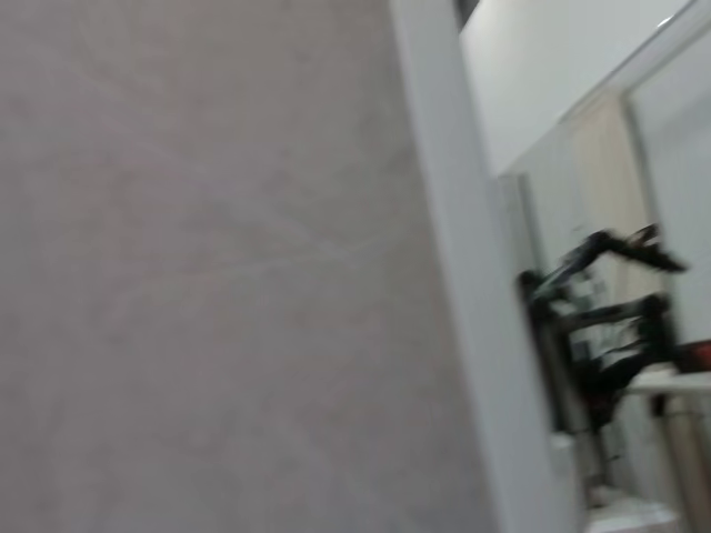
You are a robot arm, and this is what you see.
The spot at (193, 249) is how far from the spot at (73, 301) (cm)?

10.8 centimetres

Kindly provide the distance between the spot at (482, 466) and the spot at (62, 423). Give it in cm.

34.6 centimetres

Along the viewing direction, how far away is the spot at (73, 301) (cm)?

57.3 centimetres

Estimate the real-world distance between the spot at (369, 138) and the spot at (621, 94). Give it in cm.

363.0 centimetres

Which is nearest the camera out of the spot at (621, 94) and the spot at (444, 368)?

The spot at (444, 368)

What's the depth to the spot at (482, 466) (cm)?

56.0 centimetres

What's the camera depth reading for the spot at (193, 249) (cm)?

58.7 centimetres

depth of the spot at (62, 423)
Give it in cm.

55.4 centimetres

